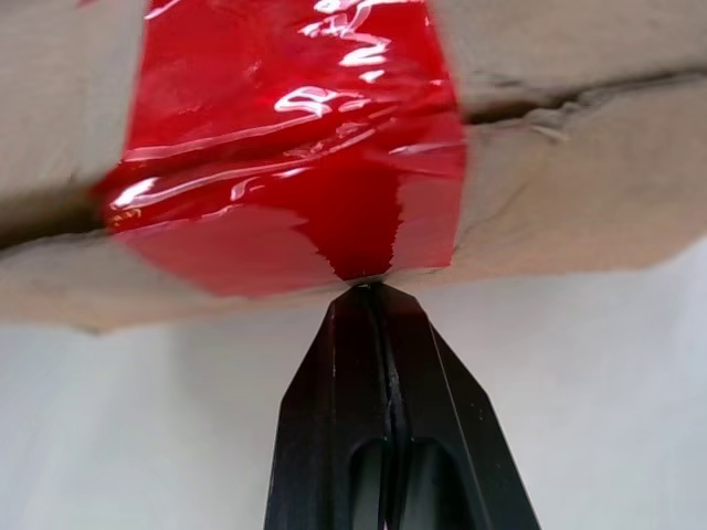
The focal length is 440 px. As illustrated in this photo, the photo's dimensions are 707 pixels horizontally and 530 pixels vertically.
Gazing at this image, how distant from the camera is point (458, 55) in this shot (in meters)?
0.057

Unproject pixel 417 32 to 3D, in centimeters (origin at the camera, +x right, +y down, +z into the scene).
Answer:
(0.9, -3.0, 5.7)

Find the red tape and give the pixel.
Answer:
(288, 166)

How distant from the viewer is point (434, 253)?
0.078 metres

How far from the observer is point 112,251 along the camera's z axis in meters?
0.065

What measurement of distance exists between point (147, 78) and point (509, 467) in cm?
7.3

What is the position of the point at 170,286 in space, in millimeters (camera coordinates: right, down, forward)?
(-31, 4, 77)

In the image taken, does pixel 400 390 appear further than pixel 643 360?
No

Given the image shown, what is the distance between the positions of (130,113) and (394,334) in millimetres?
51

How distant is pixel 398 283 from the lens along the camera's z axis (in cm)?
8.9

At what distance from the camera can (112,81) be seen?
62 millimetres

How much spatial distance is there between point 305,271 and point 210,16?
0.137 feet

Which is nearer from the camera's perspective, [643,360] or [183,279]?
[183,279]

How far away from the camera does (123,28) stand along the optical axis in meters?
0.064

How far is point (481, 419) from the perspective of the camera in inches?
2.43

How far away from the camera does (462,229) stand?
0.074m

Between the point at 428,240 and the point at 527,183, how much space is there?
18 millimetres
